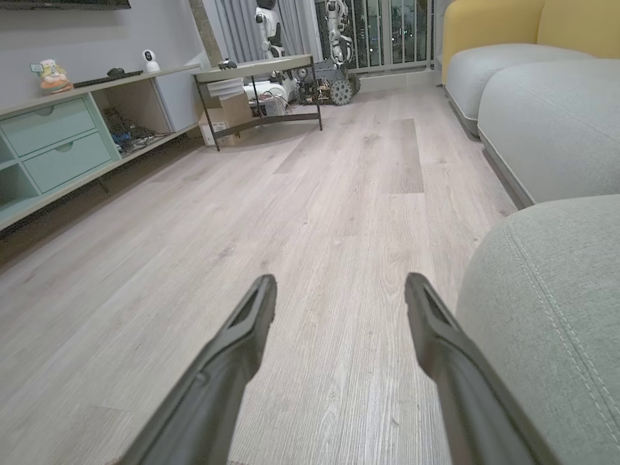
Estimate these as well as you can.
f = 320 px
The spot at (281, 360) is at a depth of 68 cm.
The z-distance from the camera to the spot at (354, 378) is 61 cm.
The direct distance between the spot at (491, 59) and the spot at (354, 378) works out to 166 cm.
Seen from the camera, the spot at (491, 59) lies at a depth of 151 cm.
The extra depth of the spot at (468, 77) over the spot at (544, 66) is 50 cm.
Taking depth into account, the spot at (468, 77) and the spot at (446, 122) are 41 cm apart.
